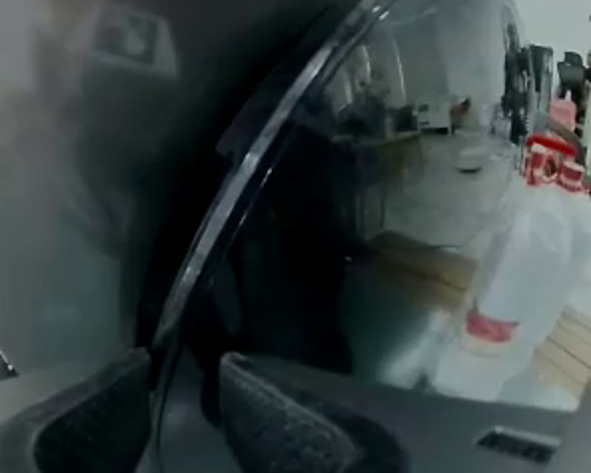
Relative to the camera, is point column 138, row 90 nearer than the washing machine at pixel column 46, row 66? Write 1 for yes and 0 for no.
0

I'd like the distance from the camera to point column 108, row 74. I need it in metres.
0.086 metres.

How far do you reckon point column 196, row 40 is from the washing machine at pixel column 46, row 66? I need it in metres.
0.061 metres.

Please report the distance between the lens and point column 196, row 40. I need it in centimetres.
10.2 centimetres.

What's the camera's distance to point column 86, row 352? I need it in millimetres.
138 millimetres.

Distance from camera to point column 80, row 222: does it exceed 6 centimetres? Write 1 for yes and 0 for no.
1

